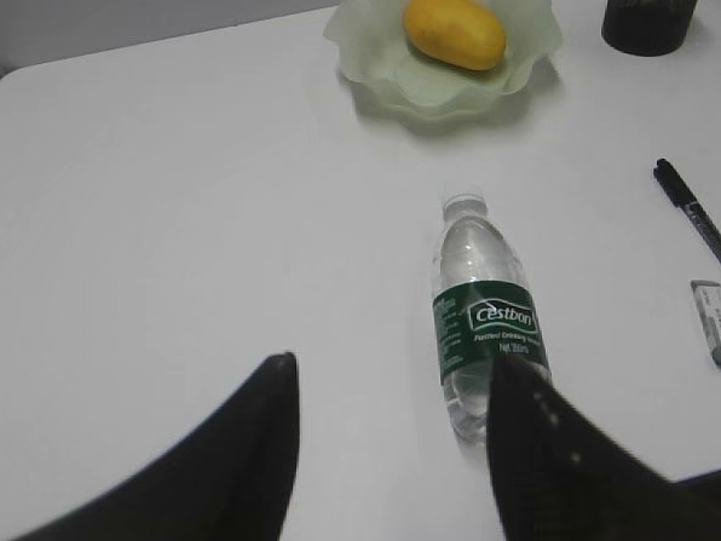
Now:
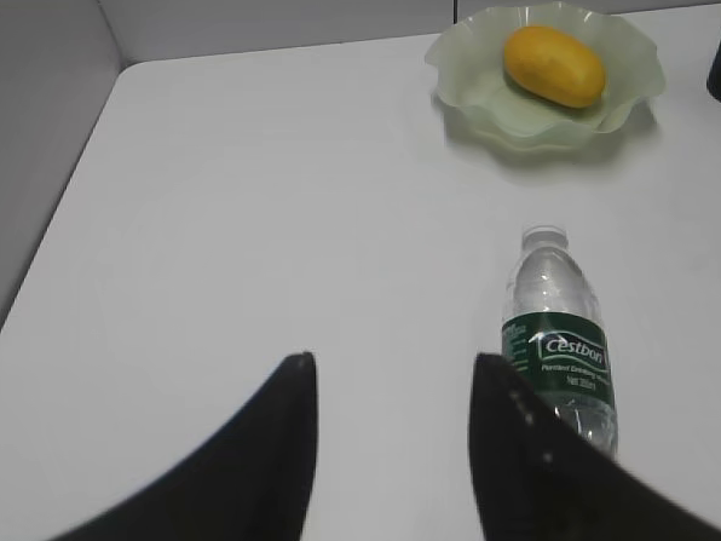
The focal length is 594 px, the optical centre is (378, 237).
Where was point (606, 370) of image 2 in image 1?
[536, 331]
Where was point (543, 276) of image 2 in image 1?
[467, 246]
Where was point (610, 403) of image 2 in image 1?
[543, 364]
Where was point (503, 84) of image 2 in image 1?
[407, 53]
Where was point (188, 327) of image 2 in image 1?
[107, 349]
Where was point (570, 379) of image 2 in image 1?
[502, 346]
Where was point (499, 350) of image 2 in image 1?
[433, 325]
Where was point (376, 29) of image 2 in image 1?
[271, 8]
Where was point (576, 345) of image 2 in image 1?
[504, 311]
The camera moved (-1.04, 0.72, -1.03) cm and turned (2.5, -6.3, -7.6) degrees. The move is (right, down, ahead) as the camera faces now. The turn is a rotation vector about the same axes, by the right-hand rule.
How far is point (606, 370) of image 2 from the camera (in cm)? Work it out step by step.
In image 1: (536, 331)
Lens distortion: small
With the camera's turn undone = (536, 331) rotated by (-2.5, 6.3, 7.6) degrees = (593, 387)
Parallax in y = 387 − 370 = 17 px
Pixels from centre = 387 − 237 = 150 px
Depth = (focal length × move down − pixels from centre × move ahead) ÷ parallax = (594 × 0.72 − 150 × (-1.03)) ÷ 17 = (427.68 − (-154.5)) ÷ 17 = 582.18 ÷ 17 = 34.2 cm
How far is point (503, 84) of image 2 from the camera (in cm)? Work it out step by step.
In image 1: (407, 53)
Lens distortion: small
With the camera's turn undone = (407, 53) rotated by (-2.5, 6.3, 7.6) degrees = (495, 88)
Parallax in x = 495 − 503 = -8 px, too small to triangulate
Depth by eye ≈ 60.3 cm
